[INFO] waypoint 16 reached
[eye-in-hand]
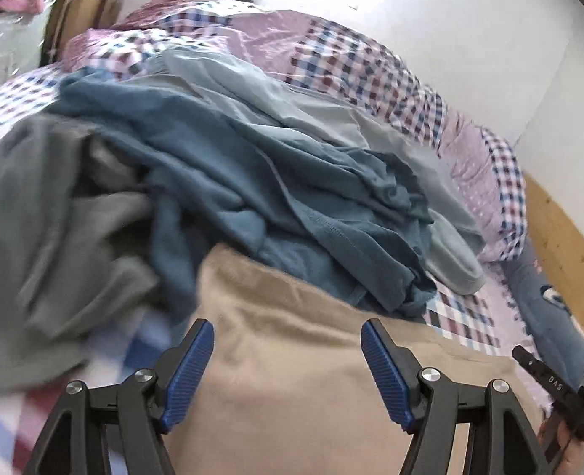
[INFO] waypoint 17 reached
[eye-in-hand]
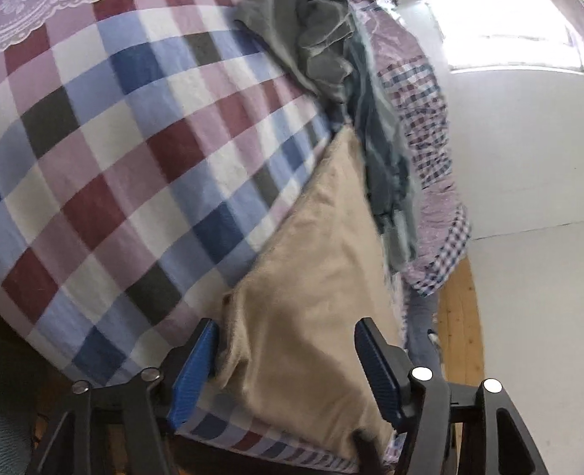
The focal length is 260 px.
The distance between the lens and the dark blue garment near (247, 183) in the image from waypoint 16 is 232 mm.
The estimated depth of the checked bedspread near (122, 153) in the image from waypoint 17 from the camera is 95 mm.
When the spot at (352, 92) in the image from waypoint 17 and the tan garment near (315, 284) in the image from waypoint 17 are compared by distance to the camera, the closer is the tan garment near (315, 284) in the image from waypoint 17.
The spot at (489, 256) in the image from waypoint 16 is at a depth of 608 mm.
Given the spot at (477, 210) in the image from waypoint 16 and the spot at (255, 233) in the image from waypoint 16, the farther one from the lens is the spot at (477, 210) in the image from waypoint 16.
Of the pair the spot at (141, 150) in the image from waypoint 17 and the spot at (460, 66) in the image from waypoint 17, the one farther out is the spot at (460, 66) in the image from waypoint 17.
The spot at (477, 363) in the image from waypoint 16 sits 259 mm from the camera.
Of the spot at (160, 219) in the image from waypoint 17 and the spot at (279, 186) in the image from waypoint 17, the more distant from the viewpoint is the spot at (279, 186) in the image from waypoint 17.
